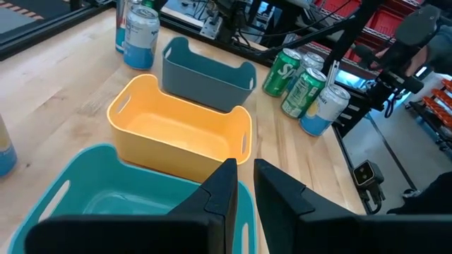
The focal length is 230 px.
**In the camera's view, should the gripper head left or right to get from the blue can at pixel (10, 155) to the blue-and-silver soda can at pixel (142, 23)?**
right

**From the camera's view, does putting your hand on the right side of the blue can at pixel (10, 155) and pushing move the blue can at pixel (10, 155) toward the blue-and-silver soda can at pixel (142, 23)?**
no

**With focus locked on the blue-and-silver soda can at pixel (142, 23), does the blue can at pixel (10, 155) sit in front of the focus or behind the focus?**
in front of the focus

